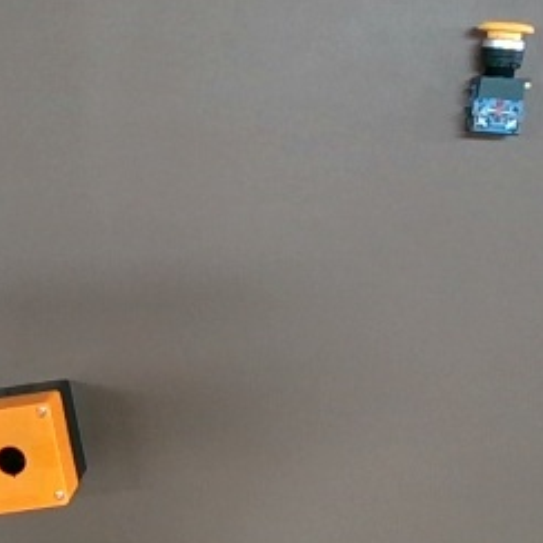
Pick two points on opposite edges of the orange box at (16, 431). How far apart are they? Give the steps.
Actual size ≈ 8.9 cm
Endpoints: (8, 389), (31, 509)
Size in pixels = sqrt((31 - 8)^2 + (509 - 389)^2) = 122 px
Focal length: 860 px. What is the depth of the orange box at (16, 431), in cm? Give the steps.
Depth = focal length * actual size / size in pixels = 860 * 8.9 / 122 = 62.7 cm
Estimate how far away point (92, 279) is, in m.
0.66
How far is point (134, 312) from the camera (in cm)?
66.0
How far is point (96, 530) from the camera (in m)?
0.69
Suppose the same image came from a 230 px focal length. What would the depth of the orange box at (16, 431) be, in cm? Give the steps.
Depth = focal length * actual size / size in pixels = 230 * 8.9 / 122 = 16.8 cm
